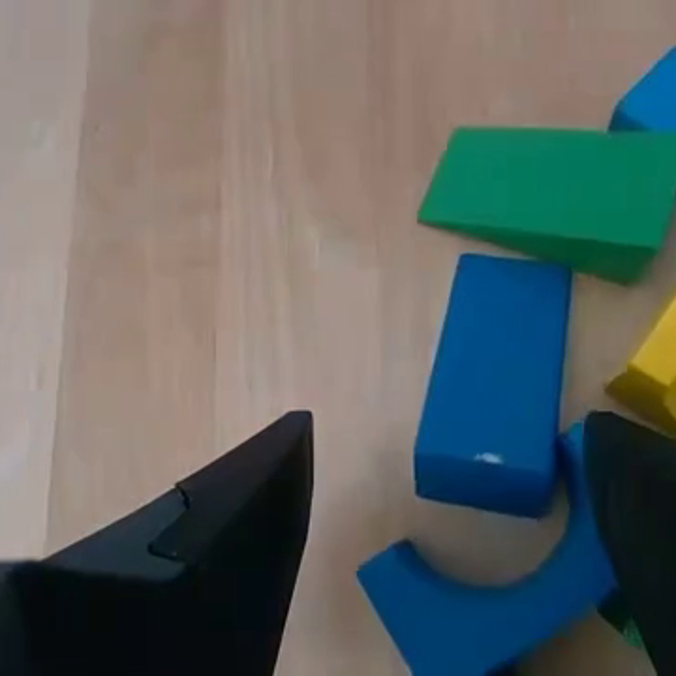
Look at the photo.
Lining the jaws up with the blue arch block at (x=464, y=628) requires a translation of 0.4 centimetres to the right and 3.3 centimetres down.
